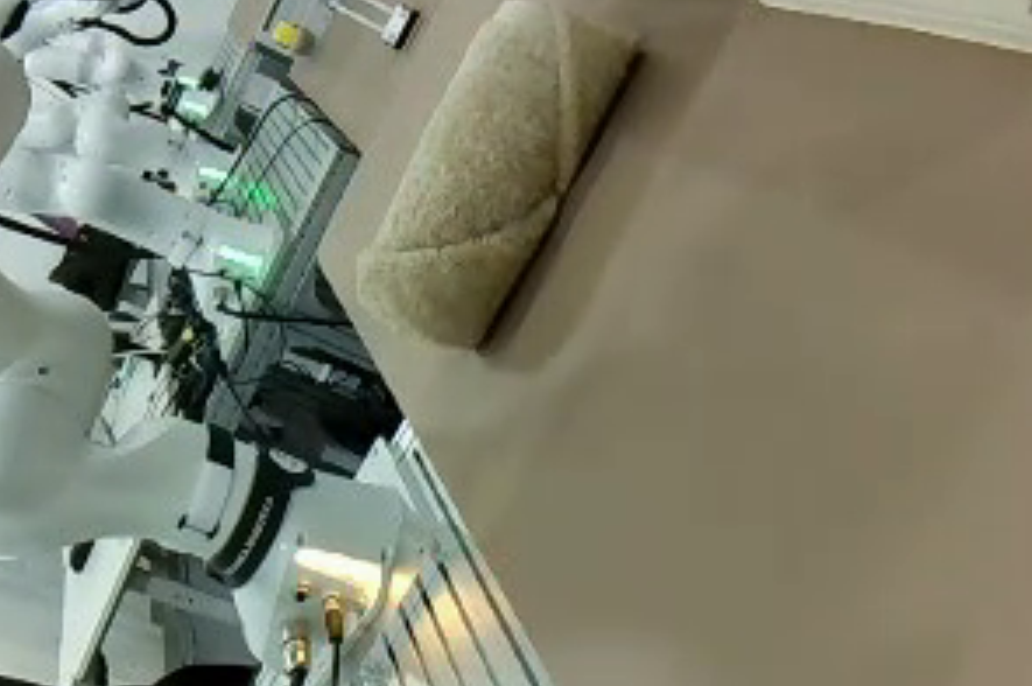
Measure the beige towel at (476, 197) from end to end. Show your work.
True size ~ 20.2 cm
Opposite edges: (408, 330), (569, 20)
Apparent size = sqrt((569 - 408)**2 + (330 - 20)**2) = 349 px
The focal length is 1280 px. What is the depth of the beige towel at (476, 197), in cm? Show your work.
Depth = focal length * true size / apparent size = 1280 * 20.2 / 349 = 74.1 cm
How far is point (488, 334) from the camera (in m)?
0.767
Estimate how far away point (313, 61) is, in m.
2.823
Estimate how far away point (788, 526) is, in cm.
44.5
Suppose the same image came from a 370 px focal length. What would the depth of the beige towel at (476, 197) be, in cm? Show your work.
Depth = focal length * true size / apparent size = 370 * 20.2 / 349 = 21.4 cm
